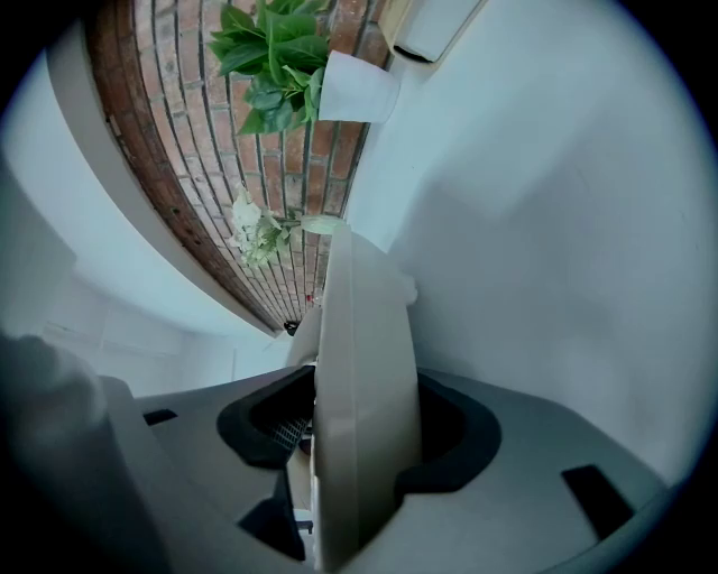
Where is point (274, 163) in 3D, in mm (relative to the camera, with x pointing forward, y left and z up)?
(348, 213, 312)

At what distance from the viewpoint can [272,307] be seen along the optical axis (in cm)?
148.5

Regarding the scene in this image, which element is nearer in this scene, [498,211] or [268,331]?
[498,211]

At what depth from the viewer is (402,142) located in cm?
15.3

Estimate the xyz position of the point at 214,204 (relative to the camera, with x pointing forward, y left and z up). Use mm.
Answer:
(429, 476, 269)

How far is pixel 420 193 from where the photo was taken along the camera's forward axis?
12.7 cm

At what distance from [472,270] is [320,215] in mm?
441

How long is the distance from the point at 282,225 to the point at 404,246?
13.84 inches

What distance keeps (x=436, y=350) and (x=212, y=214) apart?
0.739 m

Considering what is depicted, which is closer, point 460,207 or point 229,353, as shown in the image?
point 460,207

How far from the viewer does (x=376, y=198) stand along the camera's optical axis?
234mm

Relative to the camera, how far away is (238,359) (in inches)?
91.82

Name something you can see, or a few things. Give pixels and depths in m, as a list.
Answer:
- telephone (360, 381): 0.067 m

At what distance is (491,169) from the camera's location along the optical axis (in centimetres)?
6.2

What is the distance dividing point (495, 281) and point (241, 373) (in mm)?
3260

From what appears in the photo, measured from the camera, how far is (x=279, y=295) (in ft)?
3.912

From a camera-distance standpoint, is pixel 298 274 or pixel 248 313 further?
pixel 248 313

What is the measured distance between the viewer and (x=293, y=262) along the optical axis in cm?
80.0
